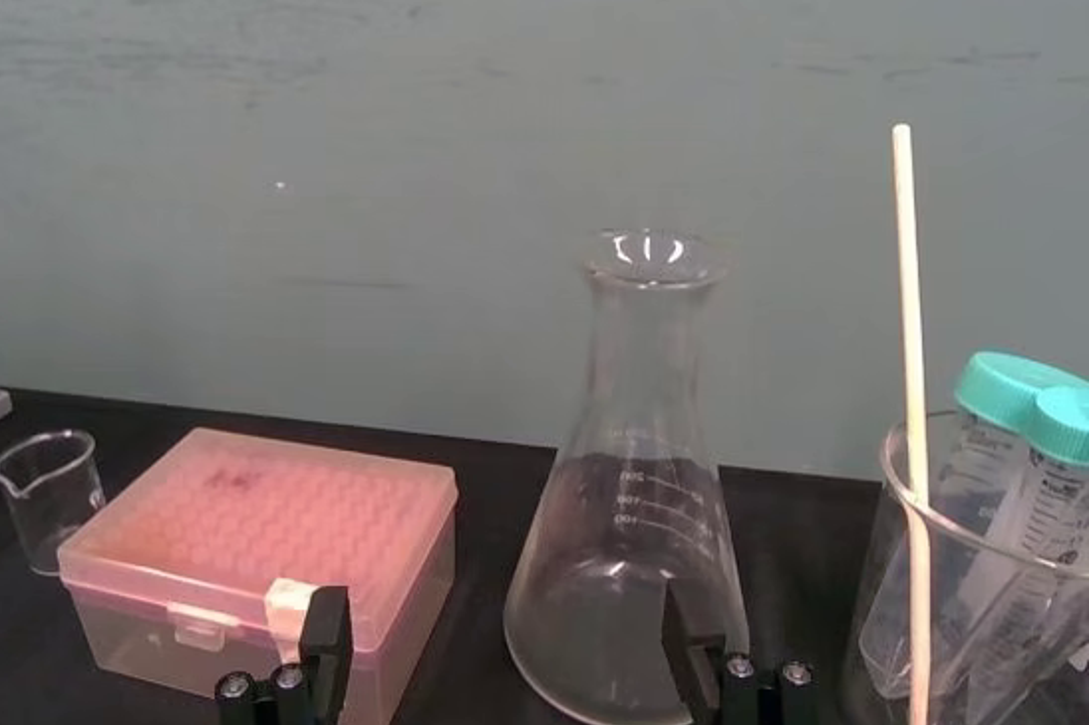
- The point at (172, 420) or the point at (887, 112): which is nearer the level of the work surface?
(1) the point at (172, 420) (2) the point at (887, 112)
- 1
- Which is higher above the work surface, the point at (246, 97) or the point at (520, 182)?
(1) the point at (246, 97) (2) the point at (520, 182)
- 1
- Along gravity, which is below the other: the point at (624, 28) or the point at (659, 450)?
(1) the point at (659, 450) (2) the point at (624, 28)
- 1
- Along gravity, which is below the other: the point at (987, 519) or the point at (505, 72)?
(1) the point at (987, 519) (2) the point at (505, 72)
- 1
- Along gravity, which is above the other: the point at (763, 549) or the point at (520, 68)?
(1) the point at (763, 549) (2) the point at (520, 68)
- 2
